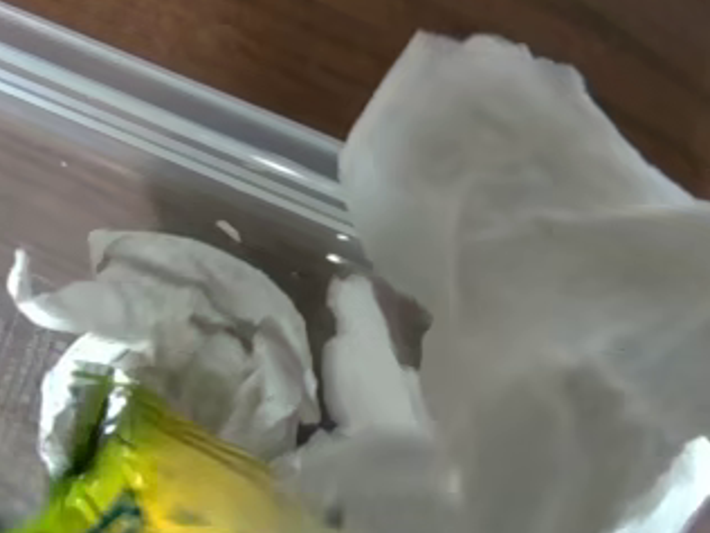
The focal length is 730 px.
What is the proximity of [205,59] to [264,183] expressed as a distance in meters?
0.033

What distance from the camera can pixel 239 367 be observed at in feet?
0.490

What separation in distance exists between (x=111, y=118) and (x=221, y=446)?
9.0 centimetres

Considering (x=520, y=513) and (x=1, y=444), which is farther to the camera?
(x=1, y=444)

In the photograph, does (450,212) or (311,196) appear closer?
(450,212)

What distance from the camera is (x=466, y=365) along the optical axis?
0.388ft

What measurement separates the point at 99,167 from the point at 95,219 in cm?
1.3

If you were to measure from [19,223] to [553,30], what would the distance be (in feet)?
0.449

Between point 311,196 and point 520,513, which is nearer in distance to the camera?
point 520,513

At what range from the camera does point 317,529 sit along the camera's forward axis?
125 mm

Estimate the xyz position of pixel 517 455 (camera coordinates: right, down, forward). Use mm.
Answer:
(24, 29, 112)

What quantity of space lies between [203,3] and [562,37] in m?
0.086

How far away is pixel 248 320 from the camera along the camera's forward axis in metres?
0.158

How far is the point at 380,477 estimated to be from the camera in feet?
0.402

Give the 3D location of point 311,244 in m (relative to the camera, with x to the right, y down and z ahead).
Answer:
(-0.011, -0.005, 0.177)

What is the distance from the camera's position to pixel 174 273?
155 millimetres

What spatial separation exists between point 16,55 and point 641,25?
0.149m

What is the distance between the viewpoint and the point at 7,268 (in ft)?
0.569

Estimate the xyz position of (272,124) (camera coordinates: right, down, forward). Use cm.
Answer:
(-2.0, -3.4, 17.8)

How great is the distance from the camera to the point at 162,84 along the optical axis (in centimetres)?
17.6

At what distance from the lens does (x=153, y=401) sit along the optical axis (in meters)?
0.130
